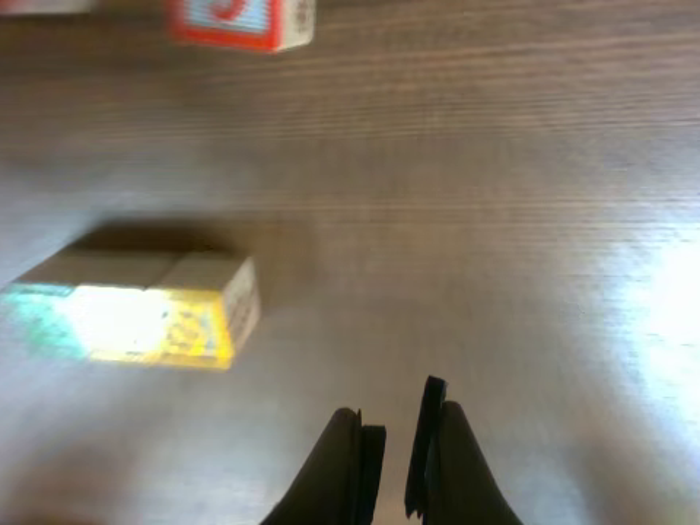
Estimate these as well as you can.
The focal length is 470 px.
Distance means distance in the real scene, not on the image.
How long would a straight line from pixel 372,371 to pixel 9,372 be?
20.0 cm.
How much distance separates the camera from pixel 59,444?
28.3 cm.
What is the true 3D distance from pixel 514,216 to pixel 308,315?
9.3 cm.
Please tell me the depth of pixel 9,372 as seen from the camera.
25.9 cm.
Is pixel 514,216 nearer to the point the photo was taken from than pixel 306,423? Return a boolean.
True
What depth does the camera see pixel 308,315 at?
20.2 cm.
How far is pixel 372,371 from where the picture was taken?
21.0 cm.
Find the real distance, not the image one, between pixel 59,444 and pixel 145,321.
16.6 cm.
